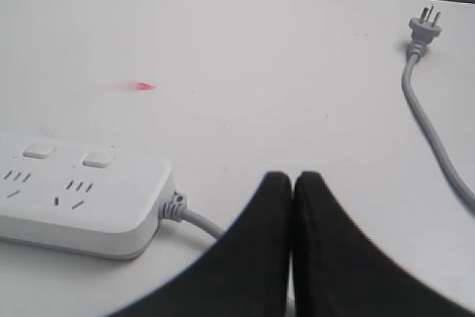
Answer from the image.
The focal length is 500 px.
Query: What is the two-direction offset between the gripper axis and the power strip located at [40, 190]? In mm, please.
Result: Left 147 millimetres; down 87 millimetres.
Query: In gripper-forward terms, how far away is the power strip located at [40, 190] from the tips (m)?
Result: About 0.165 metres.
